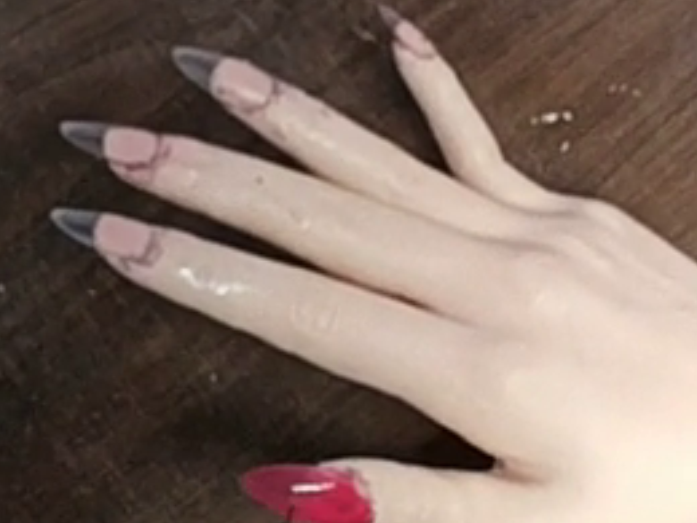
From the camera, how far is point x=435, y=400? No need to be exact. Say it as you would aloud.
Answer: Eighteen centimetres
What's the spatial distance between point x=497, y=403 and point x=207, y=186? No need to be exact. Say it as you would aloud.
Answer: Seven centimetres
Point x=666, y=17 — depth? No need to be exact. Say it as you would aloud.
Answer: Twenty-four centimetres
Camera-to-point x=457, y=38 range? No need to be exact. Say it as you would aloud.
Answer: Twenty-three centimetres
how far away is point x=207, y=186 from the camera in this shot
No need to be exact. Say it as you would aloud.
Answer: Eighteen centimetres
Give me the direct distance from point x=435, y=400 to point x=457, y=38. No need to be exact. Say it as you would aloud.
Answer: Ten centimetres
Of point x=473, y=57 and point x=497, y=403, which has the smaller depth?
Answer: Point x=497, y=403
